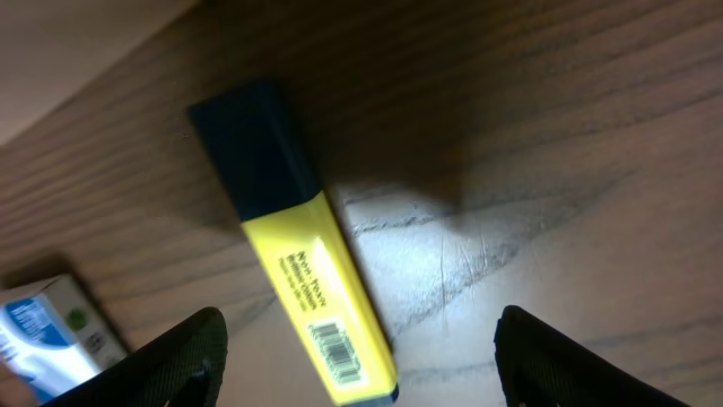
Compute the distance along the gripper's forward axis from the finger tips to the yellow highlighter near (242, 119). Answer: 0.019 metres forward.
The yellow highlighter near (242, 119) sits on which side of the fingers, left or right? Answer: Easy: left.
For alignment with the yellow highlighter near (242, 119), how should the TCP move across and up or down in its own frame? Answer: The gripper should go 0.029 metres left and 0.052 metres up.
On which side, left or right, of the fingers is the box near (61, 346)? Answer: Going by the photo, left.
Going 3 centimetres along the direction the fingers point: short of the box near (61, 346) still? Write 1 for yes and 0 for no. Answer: 0
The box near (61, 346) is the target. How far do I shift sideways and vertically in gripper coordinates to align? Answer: In the tool frame, pointing the fingers straight at the box near (61, 346) calls for a shift of 0.097 metres left and 0.021 metres down.
